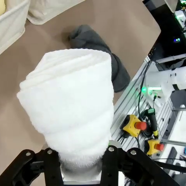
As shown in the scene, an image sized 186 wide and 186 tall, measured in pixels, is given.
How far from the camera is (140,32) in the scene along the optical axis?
553 mm

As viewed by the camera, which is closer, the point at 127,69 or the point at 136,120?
the point at 127,69

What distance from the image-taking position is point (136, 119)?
0.612 m

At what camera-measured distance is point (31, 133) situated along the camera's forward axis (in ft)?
0.984

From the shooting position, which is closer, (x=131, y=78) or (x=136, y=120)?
(x=131, y=78)

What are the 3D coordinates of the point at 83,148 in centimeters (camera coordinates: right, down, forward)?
(-0.7, 4.1, 9.8)

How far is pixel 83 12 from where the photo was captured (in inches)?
15.92

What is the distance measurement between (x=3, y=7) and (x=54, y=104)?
30.9cm

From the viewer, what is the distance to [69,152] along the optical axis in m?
0.099

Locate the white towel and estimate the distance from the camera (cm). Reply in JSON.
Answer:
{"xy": [71, 113], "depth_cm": 8.7}

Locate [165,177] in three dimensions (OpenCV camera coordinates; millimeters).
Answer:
(50, 56, 74)

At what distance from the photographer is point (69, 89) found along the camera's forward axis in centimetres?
8.2

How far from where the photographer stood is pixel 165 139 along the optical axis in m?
0.834

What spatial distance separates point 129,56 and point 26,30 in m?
0.357

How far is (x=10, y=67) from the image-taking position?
0.284 meters

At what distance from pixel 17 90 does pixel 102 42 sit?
242 mm

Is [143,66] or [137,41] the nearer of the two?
[137,41]

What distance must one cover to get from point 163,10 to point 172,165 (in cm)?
189.2
